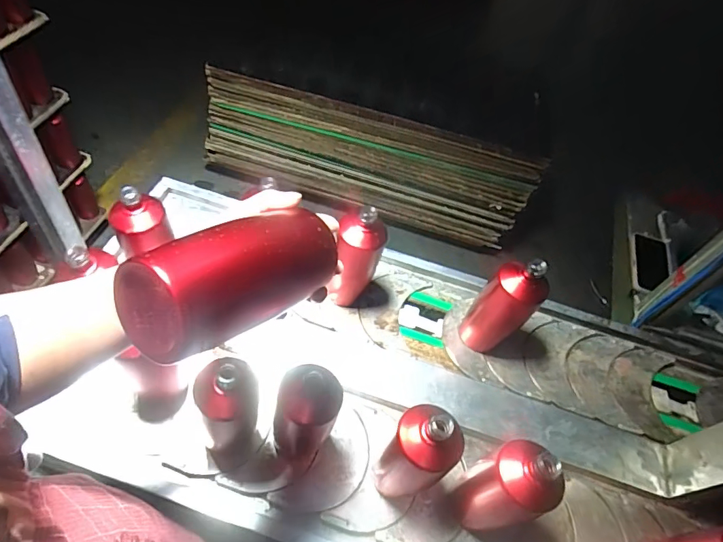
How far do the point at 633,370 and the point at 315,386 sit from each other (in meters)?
0.622

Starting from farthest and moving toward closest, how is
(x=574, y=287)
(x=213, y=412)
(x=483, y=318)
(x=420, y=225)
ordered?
(x=574, y=287)
(x=420, y=225)
(x=483, y=318)
(x=213, y=412)

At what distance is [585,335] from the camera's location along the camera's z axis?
867 millimetres

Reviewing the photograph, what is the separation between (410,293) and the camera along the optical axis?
2.847 ft

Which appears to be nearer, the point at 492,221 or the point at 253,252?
the point at 253,252

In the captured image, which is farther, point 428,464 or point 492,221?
point 492,221

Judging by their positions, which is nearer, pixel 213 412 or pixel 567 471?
pixel 213 412

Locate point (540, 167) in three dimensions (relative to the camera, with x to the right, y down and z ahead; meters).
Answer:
(0.583, -0.338, 1.561)

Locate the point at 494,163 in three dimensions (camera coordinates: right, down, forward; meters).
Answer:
(0.439, -0.356, 1.571)

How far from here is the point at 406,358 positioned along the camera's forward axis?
0.775m

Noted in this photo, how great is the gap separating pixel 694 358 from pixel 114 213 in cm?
102.4

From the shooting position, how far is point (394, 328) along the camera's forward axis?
2.664ft

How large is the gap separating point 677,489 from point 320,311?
614mm

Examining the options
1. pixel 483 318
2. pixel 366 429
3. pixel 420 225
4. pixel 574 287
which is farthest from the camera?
pixel 574 287

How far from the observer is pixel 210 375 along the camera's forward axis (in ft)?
1.631

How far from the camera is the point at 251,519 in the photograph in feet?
1.910

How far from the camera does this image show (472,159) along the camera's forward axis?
1.571 metres

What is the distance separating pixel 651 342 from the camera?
884mm

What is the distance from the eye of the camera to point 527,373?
80.2 cm

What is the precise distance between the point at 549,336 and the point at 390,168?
3.120 ft

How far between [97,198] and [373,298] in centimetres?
127.8

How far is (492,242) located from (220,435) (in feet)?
4.665

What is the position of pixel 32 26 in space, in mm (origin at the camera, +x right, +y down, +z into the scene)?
(-747, -555, 1008)
